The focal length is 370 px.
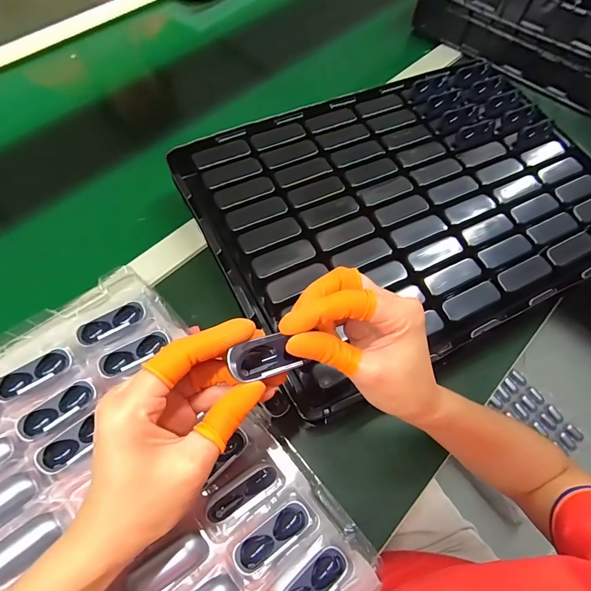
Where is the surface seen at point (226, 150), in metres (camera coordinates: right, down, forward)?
(-0.076, -0.160, 0.446)

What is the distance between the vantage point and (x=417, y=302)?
225mm

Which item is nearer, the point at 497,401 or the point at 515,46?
the point at 515,46

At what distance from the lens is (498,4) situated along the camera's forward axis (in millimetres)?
594

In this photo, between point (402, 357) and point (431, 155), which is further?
point (431, 155)

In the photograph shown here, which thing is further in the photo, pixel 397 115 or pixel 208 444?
pixel 397 115

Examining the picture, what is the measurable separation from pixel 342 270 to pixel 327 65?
27.04 inches

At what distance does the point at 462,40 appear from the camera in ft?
2.127

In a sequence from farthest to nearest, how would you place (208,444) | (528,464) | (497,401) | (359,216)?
1. (497,401)
2. (359,216)
3. (528,464)
4. (208,444)

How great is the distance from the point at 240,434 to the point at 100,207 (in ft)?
1.418

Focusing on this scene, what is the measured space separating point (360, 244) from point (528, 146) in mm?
273

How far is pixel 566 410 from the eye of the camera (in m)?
1.310

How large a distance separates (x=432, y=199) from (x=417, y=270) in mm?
99

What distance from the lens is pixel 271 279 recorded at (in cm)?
36.5

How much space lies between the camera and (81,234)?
1.866 feet

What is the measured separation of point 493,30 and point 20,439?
81.5 centimetres

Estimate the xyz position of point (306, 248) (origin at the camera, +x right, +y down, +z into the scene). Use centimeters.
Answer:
(1.3, -4.5, 38.4)

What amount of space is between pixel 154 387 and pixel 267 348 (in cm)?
6.3

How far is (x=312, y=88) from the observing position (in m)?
0.800

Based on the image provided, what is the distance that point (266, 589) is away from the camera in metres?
0.252

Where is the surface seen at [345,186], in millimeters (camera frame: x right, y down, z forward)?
(58, -119, 428)

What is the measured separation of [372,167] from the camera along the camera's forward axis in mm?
443

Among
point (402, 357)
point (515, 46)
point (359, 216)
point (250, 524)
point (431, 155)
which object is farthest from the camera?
point (515, 46)
